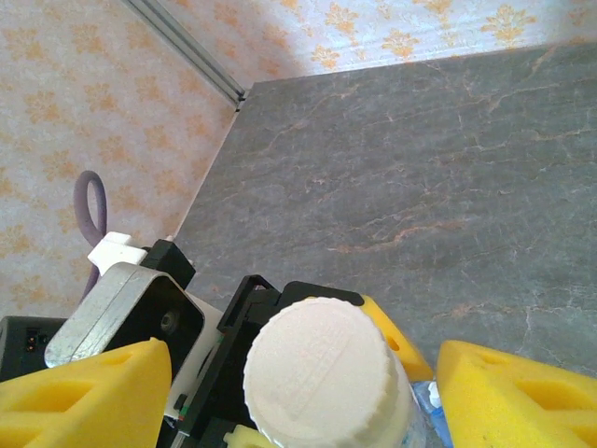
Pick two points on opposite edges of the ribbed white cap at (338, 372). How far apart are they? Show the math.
Real span: about 4.4 cm
Edge pixels: (243, 372), (405, 372)
Span in the image = 405 - 243 = 162 px
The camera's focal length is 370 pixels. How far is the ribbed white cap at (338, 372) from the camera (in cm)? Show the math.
Distance = focal length * real span / span in the image = 370 * 4.4 / 162 = 10.0 cm
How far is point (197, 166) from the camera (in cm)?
82.1
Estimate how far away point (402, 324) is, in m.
0.401
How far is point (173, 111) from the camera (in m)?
0.762
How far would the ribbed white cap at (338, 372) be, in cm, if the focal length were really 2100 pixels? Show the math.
Distance = focal length * real span / span in the image = 2100 * 4.4 / 162 = 57.0 cm
